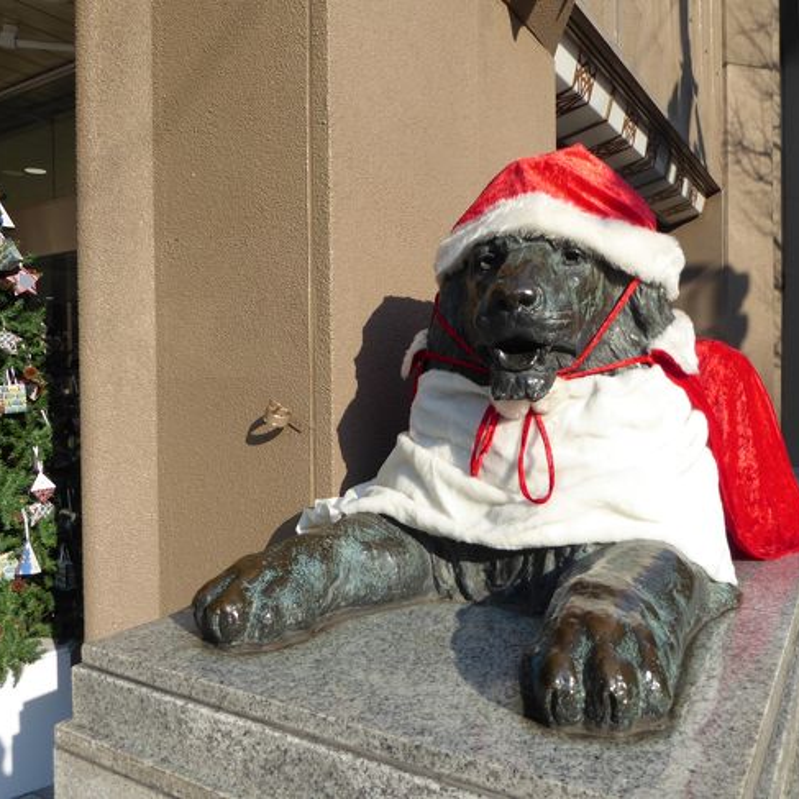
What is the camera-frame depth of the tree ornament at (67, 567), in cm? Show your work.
Edges: (64, 544), (64, 591)
Actual size across the line of sight ≈ 23.3 cm
Apparent size = 591 − 544 = 47 px
Focal length ≈ 820 px
Depth = focal length × actual size ÷ apparent size = 820 × 23.3 ÷ 47 = 406.5 cm
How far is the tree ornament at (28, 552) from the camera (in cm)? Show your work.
Edges: (27, 511), (22, 577)
Actual size across the line of sight ≈ 30.7 cm
Apparent size = √((27 − 22)² + (577 − 511)²) = 66 px
Depth = focal length × actual size ÷ apparent size = 820 × 30.7 ÷ 66 = 381.4 cm
